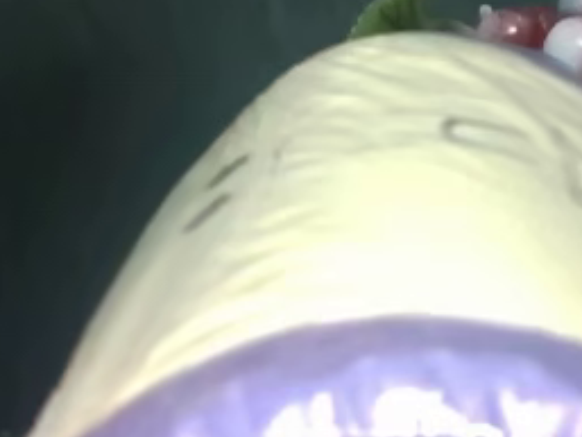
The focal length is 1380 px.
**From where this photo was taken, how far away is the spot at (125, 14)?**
16.6 inches

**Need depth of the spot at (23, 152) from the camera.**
16.7 inches

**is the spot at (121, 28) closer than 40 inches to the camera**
yes

